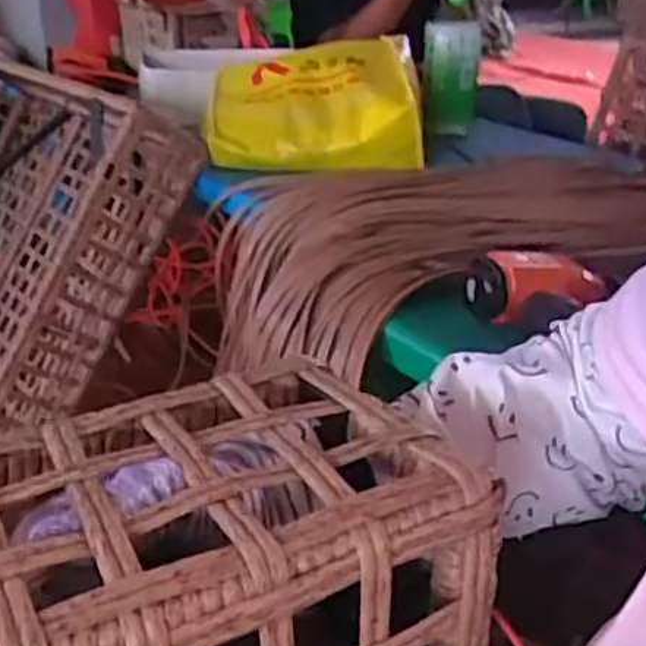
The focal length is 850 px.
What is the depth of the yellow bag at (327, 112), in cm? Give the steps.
Opposite edges: (205, 111), (421, 105)
Actual size ~ 30.9 cm
Size in the image = sqrt((421 - 205)**2 + (111 - 105)**2) = 216 px
Distance from the camera = focal length * actual size / size in the image = 850 * 30.9 / 216 = 121.6 cm
